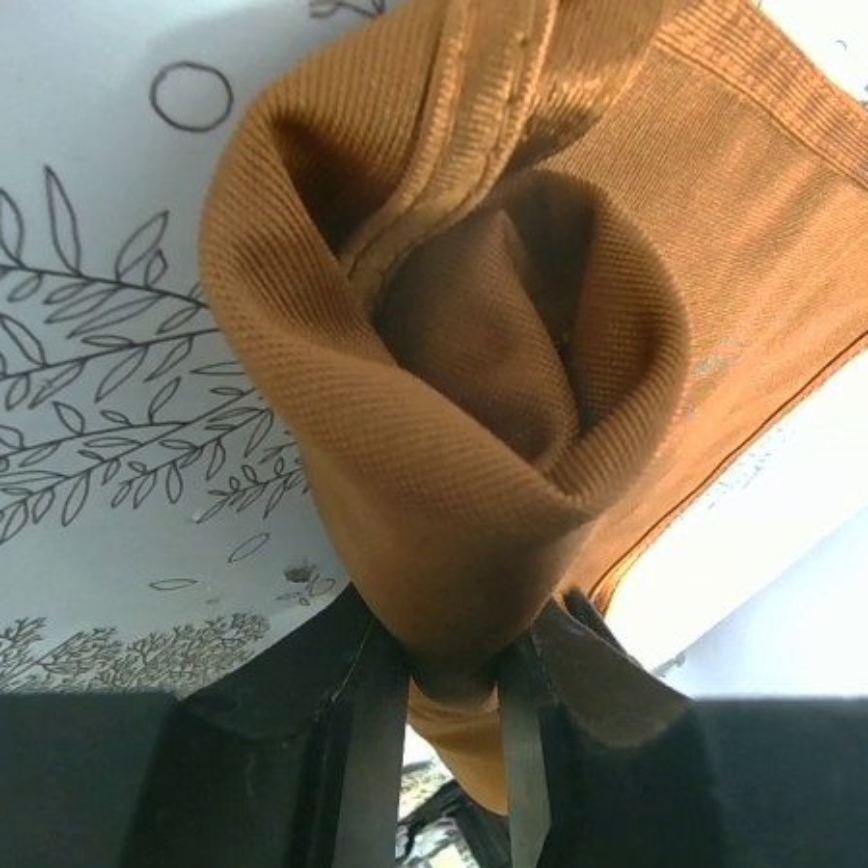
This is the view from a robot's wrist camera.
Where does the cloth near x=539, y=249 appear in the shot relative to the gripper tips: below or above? above
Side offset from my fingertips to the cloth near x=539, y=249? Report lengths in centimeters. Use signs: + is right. 1
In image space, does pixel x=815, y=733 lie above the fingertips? no
